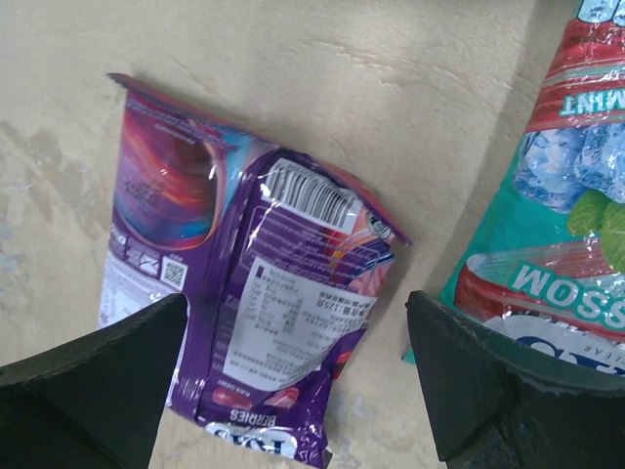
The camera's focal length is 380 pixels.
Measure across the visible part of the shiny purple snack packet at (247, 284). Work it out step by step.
True size ~ 11.9 cm
Edges: (111, 234), (366, 328)
Size in pixels = sqrt((366 - 111)**2 + (328 - 234)**2) = 272 px
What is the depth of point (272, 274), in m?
0.142
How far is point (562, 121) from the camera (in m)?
0.110
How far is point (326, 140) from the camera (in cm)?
15.2
